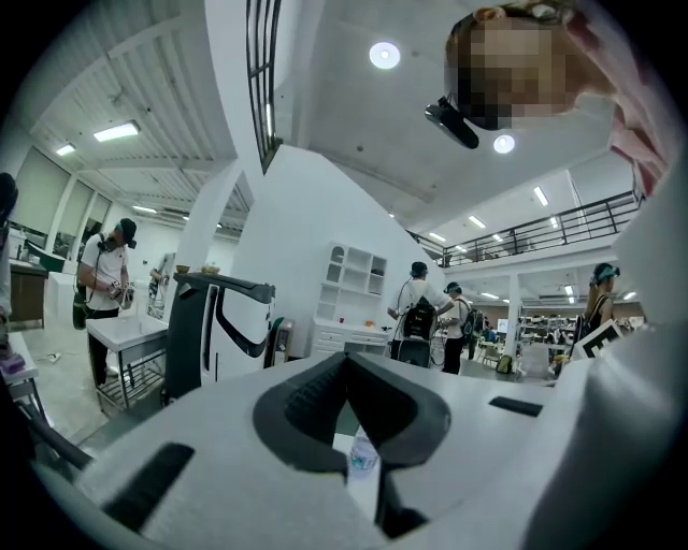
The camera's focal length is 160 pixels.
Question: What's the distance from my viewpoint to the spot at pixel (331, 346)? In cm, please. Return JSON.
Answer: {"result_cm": 176.5}

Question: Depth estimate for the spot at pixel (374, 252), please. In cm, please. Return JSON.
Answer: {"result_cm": 265.3}

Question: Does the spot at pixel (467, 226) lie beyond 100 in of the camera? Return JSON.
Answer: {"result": true}

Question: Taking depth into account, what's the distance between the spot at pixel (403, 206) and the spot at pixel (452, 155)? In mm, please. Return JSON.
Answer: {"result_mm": 3170}

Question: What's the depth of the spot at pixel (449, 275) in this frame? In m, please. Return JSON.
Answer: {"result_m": 4.911}

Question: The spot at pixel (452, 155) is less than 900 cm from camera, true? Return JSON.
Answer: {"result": true}

